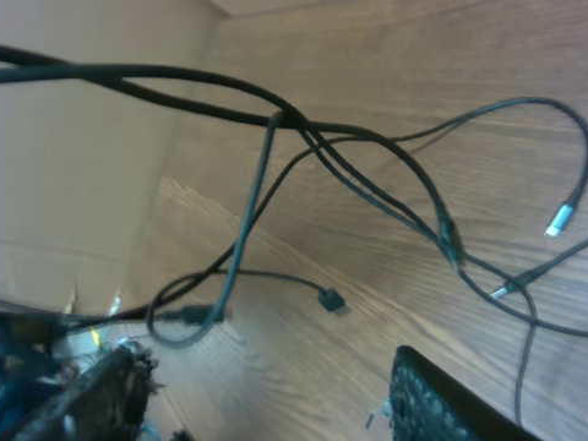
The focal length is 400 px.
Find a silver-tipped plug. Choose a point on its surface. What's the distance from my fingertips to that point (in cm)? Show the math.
Where the fingertips would meet: pixel (275, 364), depth ≈ 9.5 cm
Silver-tipped plug: pixel (564, 214), depth ≈ 34.2 cm
Ahead = object depth - fingertip depth = 34.2 - 9.5 = 24.7 cm
Right of the fingertips ≈ 25.0 cm
Down from the fingertips ≈ -3.8 cm
Distance = sqrt(ahead^2 + right^2 + down^2) = sqrt(24.7^2 + 25.0^2 + (-3.8)^2) = 35.3 cm
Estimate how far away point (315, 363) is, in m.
0.500
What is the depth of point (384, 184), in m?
0.483
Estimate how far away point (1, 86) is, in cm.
71.9
